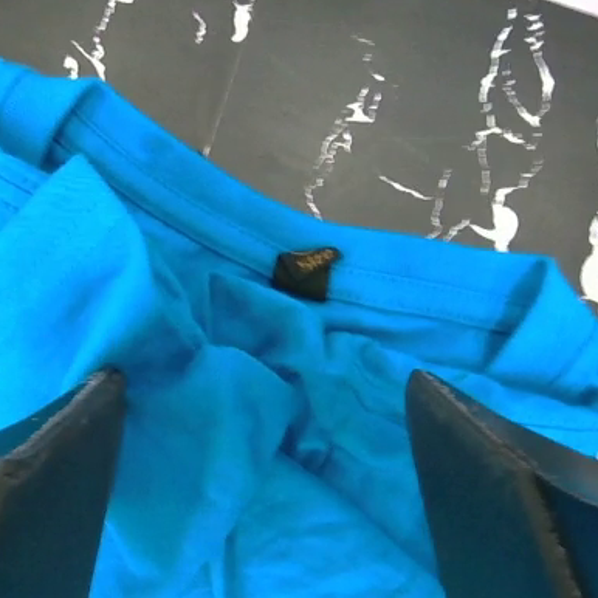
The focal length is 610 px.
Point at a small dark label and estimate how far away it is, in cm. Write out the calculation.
Location: (302, 273)
Edges: (278, 260), (329, 277)
Apparent span = √((329 − 278)² + (277 − 260)²) = 54 px
True span ≈ 1.5 cm
Depth = focal length × true span / apparent span = 610 × 1.5 / 54 = 16.9 cm
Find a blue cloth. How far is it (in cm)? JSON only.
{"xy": [37, 242], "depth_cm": 13.8}
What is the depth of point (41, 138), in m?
0.153
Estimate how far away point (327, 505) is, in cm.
15.1
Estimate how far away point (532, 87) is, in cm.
18.7
